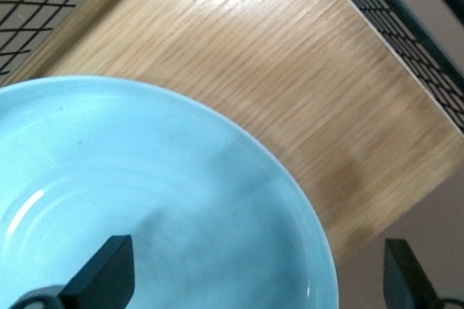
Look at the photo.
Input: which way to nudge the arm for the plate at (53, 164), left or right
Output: In the photo, the plate at (53, 164) is found to the left of the gripper.
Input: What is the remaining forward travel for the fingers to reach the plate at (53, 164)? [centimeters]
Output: The approach depth from the fingertips to the plate at (53, 164) is about 1.3 cm.
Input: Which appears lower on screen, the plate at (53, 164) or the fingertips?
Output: The fingertips are lower in the picture.
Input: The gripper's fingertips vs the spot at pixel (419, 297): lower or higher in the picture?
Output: In the picture, the gripper's fingertips appear higher than the spot at pixel (419, 297).
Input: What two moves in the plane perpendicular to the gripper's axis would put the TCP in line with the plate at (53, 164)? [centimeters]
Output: To center the plate at (53, 164) on the tool axis, the gripper moves 8.6 cm to the left and 3.0 cm up.
